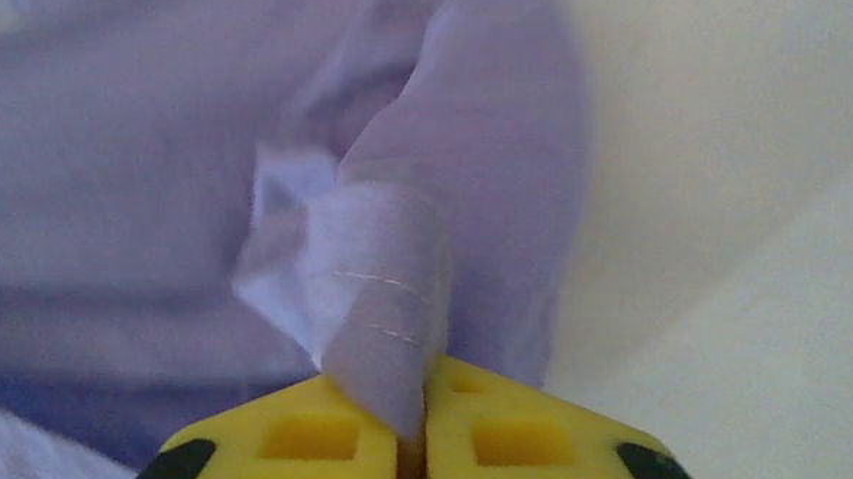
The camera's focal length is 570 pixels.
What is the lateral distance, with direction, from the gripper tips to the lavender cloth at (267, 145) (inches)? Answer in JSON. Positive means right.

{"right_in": -3.1}

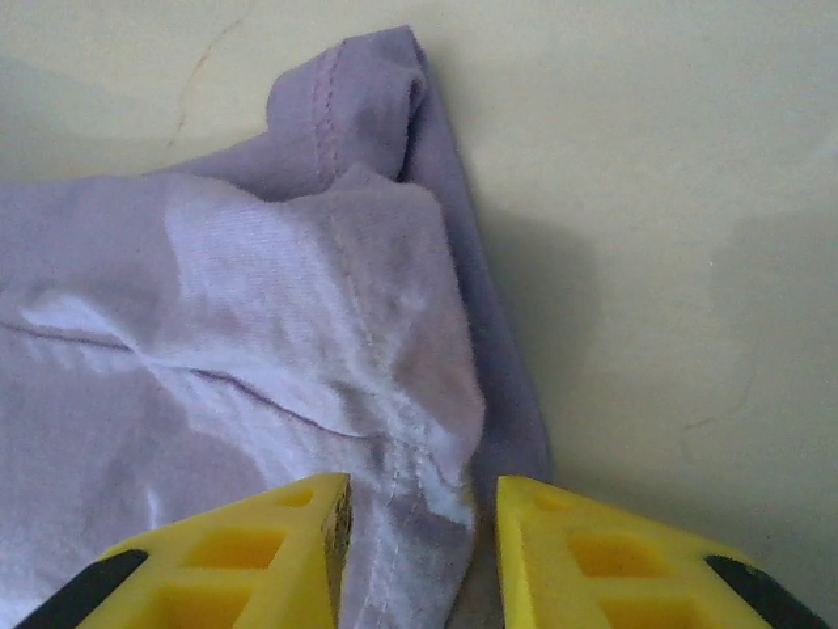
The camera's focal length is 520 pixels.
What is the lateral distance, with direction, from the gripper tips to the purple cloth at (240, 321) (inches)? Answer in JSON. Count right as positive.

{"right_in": -1.4}

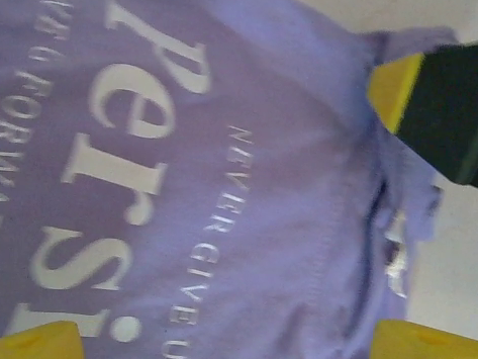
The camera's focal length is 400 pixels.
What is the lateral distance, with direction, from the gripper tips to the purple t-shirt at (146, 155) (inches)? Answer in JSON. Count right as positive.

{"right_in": -1.3}

